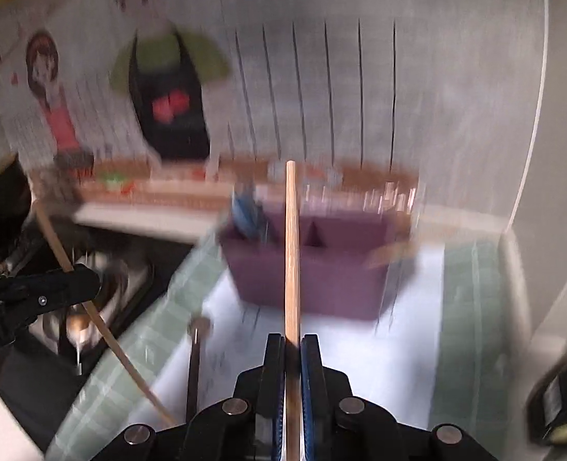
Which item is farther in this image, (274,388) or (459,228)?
(459,228)

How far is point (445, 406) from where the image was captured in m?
0.251

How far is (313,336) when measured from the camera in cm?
11.6

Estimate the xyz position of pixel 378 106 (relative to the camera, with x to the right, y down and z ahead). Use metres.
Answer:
(0.117, -0.157, 0.367)

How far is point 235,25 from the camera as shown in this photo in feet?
1.179

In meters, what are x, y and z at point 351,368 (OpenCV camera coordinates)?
(0.072, 0.145, 0.309)

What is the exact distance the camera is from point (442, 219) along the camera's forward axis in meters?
0.414

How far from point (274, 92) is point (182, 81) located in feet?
0.514

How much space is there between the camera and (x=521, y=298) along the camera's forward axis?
0.912ft

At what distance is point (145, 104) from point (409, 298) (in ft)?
1.714

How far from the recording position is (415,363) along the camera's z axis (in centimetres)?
29.9

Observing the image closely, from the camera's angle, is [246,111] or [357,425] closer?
[357,425]

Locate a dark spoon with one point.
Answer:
(196, 366)

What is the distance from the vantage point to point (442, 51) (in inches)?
11.41

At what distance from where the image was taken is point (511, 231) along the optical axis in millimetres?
361

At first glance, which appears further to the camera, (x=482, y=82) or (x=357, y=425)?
(x=482, y=82)

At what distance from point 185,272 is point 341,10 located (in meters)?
0.406

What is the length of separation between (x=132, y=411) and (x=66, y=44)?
67.7 cm
